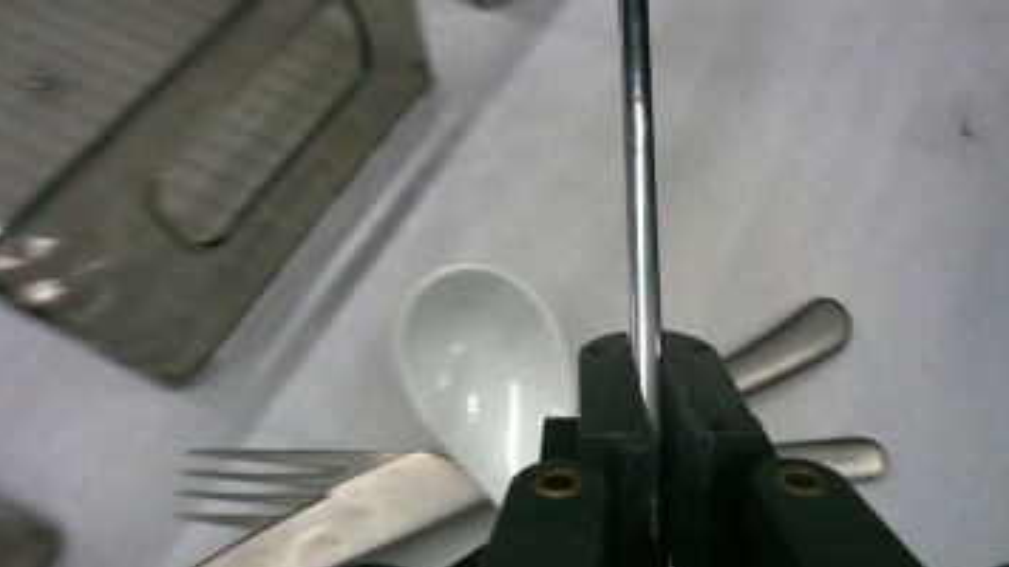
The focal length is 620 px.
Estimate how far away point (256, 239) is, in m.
0.186
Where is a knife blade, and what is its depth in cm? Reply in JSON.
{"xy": [386, 503], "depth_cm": 16.2}
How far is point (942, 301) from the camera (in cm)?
20.7
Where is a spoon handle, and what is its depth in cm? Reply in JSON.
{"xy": [812, 333], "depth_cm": 19.6}
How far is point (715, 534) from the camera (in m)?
0.077
